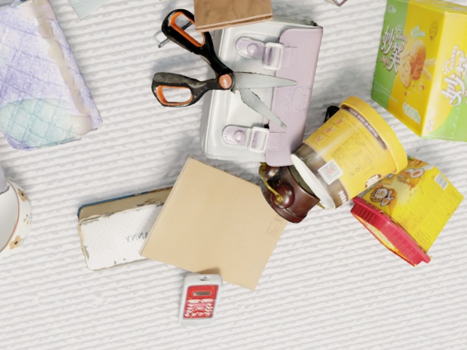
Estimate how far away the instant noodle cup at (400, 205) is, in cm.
102.3
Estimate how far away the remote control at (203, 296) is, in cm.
103.1
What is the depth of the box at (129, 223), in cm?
100.8
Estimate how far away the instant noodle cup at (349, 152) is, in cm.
93.5
